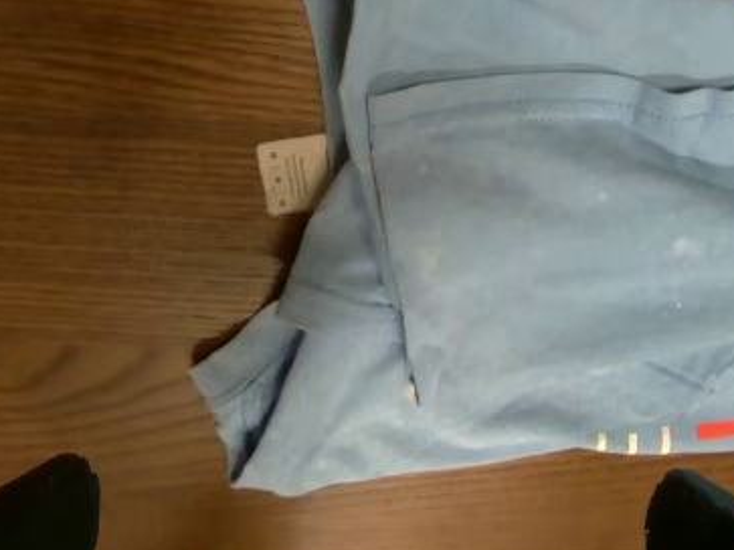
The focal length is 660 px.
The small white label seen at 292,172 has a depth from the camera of 22.6 cm.
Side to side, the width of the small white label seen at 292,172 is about 2.2 cm.
